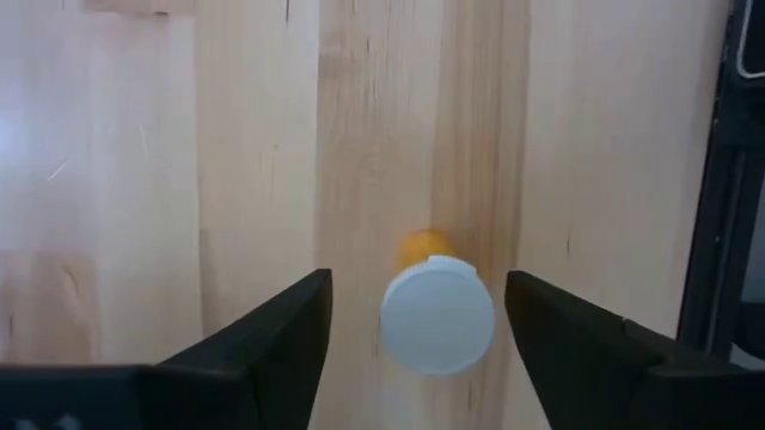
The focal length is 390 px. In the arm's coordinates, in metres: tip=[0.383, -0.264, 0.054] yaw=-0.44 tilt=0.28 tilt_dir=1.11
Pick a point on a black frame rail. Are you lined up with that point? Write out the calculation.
Black frame rail: pixel (729, 204)
Going straight down, the gripper lands at: (421, 286)
Gap right in the image ≈ 0.117 m
Gap up in the image ≈ 0.021 m
Image right, in the arm's axes = (cos(yaw), sin(yaw)) = (cos(-0.44), sin(-0.44)) = (0.905, -0.426)
Image up, in the arm's axes = (-sin(yaw), cos(yaw)) = (0.426, 0.905)
Move = gap right * image right + gap up * image up = 0.117 * (0.905, -0.426) + 0.021 * (0.426, 0.905) = (0.115, -0.031) m
Goal = tip + move = (0.383, -0.264) + (0.115, -0.031) = (0.498, -0.295) m
Distance to move = sqrt(0.115^2 + (-0.031)^2) = 0.119 m
Lined up (within 0.02 m)? 0.119 >= 0.02, so no
